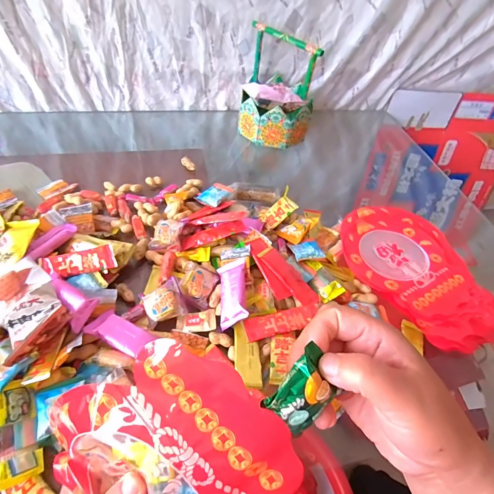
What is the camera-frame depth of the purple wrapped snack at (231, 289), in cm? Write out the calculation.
Edge pixels: (231, 261), (234, 324)
Physical span parallel to the image plane ≈ 8.9 cm
Apparent span = √((234 - 231)² + (324 - 261)²) = 63 px
Focal length ≈ 320 px
Depth = focal length · physical span / apparent span = 320 · 8.9 / 63 = 45.2 cm
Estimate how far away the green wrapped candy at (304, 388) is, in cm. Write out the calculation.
Edge pixels: (319, 347), (268, 409)
Physical span parallel to the image plane ≈ 4.8 cm
Apparent span = √((319 - 268)² + (409 - 347)²) = 80 px
Depth = focal length · physical span / apparent span = 320 · 4.8 / 80 = 19.2 cm
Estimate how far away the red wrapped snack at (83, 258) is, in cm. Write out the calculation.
Edge pixels: (44, 270), (115, 255)
Physical span parallel to the image plane ≈ 10.1 cm
Apparent span = √((115 - 44)² + (270 - 255)²) = 73 px
Depth = focal length · physical span / apparent span = 320 · 10.1 / 73 = 44.3 cm
